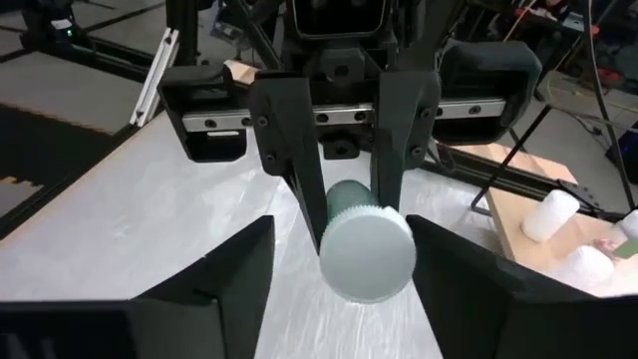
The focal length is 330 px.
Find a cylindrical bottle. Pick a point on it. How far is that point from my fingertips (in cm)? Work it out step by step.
Where the fingertips would meet: at (348, 232), depth ≈ 10.9 cm
Cylindrical bottle: at (559, 205), depth ≈ 36.5 cm
Ahead = object depth − fingertip depth = 36.5 − 10.9 = 25.6 cm
Right of the fingertips ≈ 26.5 cm
Down from the fingertips ≈ 1.4 cm
Total distance = √(ahead² + right² + down²) = √(25.6² + 26.5² + 1.4²) = 36.9 cm
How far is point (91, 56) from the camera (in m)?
0.546
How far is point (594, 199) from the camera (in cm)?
54.7
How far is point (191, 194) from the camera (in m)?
0.383
